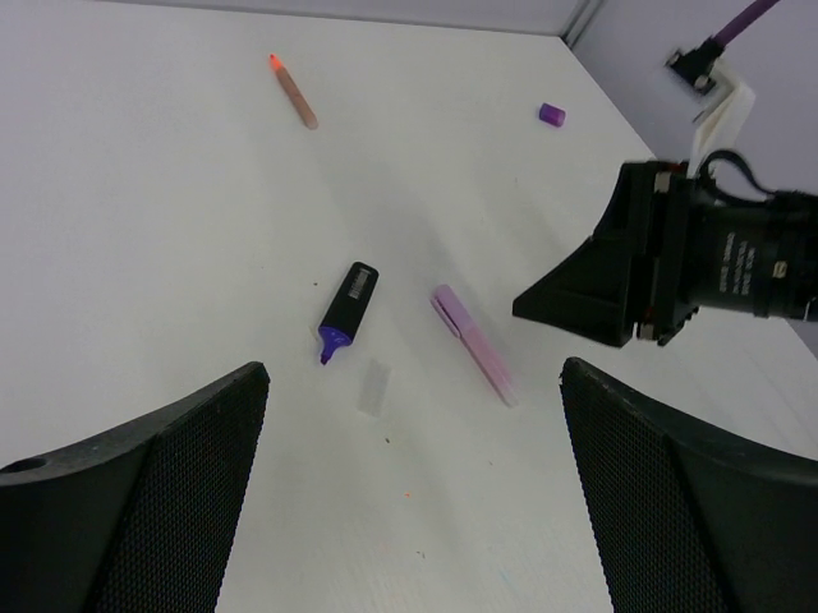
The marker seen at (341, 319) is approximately 0.025 meters in width.
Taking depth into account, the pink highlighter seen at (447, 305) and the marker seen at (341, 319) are 0.095 meters apart.
